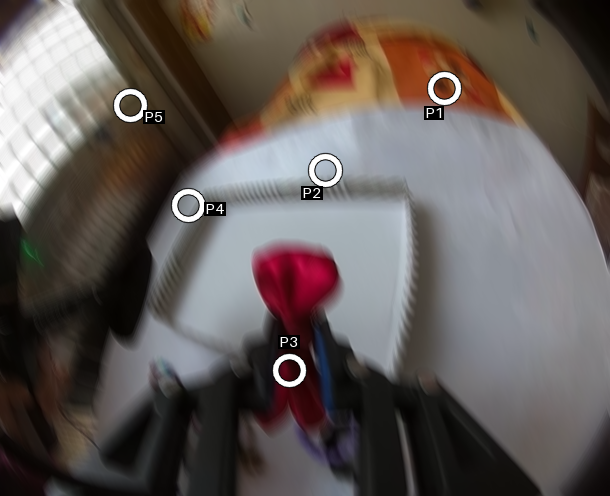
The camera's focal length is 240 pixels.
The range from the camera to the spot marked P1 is 0.260m.
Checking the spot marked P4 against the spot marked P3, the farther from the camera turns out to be the spot marked P4.
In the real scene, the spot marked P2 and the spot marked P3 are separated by 0.292m, point to point.
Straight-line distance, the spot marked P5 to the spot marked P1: 0.721m.
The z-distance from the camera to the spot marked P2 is 0.326m.
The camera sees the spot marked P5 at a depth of 0.401m.
